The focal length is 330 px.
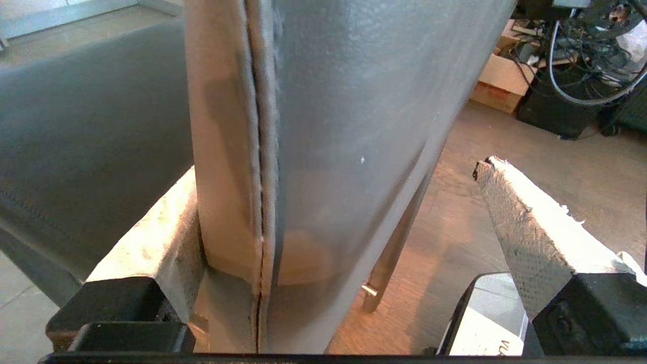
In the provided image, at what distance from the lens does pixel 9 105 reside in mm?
285

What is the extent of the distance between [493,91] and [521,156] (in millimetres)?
295

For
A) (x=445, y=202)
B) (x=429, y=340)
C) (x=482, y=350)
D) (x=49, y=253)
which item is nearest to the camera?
(x=49, y=253)

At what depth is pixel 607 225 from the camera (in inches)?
43.73

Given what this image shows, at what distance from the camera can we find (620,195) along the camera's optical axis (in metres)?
1.227

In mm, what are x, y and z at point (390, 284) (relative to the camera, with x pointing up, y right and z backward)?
(-252, 169, -850)

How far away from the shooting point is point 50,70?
1.093ft

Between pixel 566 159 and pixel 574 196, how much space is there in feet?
0.775

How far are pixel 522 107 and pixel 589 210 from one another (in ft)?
1.599

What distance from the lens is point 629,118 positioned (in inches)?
53.70

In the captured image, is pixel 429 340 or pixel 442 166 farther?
pixel 442 166

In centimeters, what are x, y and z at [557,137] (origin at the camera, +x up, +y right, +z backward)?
(22.4, 103.7, -146.1)

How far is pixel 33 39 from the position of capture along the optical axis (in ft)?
4.926

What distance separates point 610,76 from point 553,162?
355mm

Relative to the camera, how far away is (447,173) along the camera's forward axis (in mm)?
1219

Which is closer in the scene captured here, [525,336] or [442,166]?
[525,336]

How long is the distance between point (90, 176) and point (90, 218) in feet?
0.137

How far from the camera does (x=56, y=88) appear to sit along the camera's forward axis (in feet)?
1.029

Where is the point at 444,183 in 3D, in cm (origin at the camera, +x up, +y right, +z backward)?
(1.2, 42.1, -116.8)

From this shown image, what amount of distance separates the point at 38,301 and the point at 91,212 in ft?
2.323

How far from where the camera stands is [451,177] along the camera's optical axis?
120.2 cm

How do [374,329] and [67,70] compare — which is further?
[374,329]

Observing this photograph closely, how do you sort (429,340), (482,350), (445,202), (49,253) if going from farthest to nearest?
(445,202)
(429,340)
(482,350)
(49,253)
